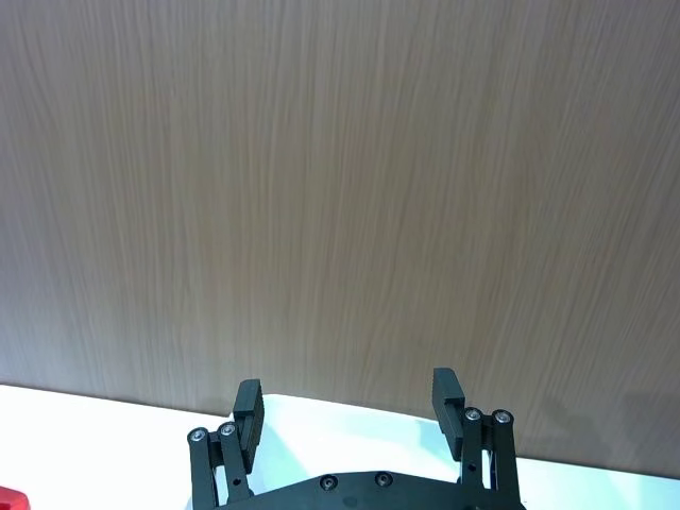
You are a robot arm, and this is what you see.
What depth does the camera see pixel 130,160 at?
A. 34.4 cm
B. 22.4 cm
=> A
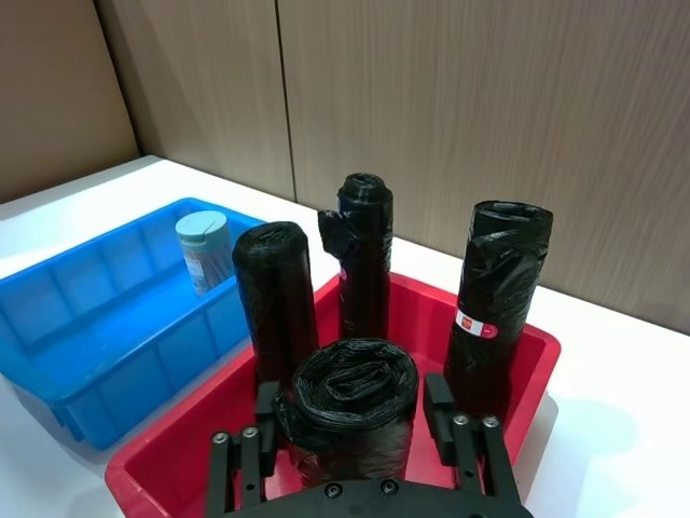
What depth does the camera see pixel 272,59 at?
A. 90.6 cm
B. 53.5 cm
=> B
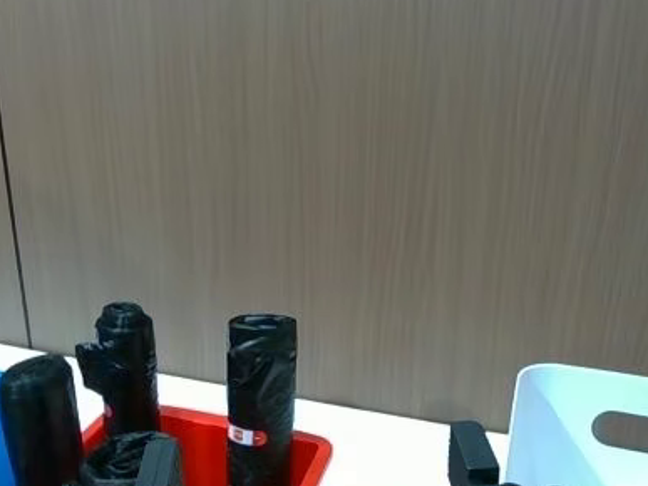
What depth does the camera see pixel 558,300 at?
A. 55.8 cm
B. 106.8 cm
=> A
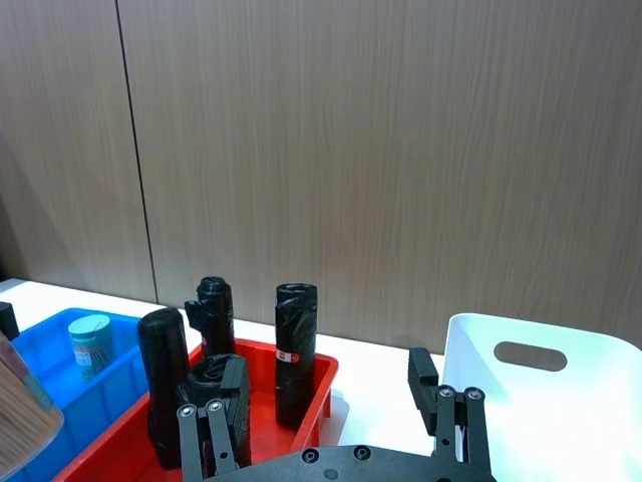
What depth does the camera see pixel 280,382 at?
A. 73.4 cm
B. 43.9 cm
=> B
